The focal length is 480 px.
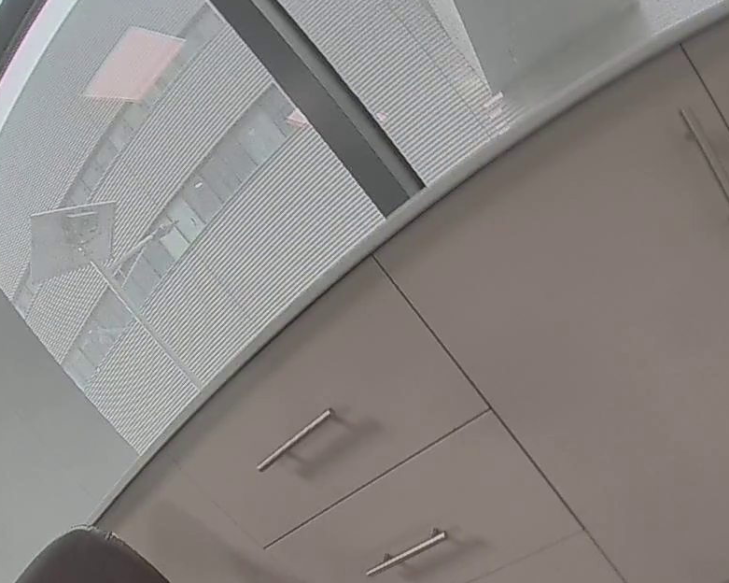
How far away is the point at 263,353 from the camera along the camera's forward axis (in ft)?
1.967

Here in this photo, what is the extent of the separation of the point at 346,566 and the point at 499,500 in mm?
280

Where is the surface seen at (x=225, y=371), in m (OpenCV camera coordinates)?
(-0.181, 0.096, 0.628)

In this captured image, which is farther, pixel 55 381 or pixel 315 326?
pixel 55 381

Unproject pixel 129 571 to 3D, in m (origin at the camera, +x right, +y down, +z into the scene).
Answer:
(-0.365, 0.374, 0.612)

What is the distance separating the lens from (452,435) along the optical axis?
1.819 ft

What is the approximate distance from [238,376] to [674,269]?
0.521 meters

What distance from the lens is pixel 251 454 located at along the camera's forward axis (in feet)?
2.137

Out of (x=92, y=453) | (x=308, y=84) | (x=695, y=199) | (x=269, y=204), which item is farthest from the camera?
(x=92, y=453)

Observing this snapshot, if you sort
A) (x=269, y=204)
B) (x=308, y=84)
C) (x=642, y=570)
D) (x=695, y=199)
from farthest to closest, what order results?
1. (x=269, y=204)
2. (x=308, y=84)
3. (x=642, y=570)
4. (x=695, y=199)

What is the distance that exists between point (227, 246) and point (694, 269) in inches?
37.80

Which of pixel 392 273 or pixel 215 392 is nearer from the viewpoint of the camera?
pixel 392 273

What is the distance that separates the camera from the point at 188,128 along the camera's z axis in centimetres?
108.6

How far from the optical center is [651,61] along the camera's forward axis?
39.4cm

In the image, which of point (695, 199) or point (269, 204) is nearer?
point (695, 199)

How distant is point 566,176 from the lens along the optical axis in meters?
0.445

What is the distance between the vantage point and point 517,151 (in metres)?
0.455

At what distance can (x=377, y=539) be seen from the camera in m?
0.634

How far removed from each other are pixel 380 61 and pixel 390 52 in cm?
2.5

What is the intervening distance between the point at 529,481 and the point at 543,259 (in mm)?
276

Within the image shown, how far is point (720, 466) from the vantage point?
17.92 inches

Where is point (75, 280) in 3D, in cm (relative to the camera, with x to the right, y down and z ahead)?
(-80.8, -6.8, 132.9)

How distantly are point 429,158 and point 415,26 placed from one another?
0.854 feet
